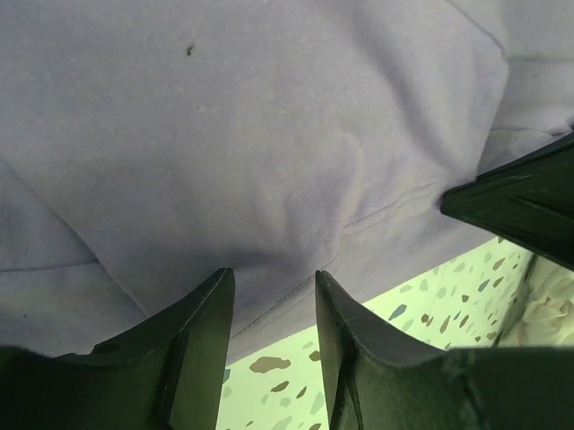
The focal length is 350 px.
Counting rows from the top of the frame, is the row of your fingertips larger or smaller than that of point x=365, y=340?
smaller
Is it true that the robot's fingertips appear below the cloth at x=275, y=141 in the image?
yes
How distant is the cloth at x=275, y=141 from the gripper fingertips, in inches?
2.2 inches
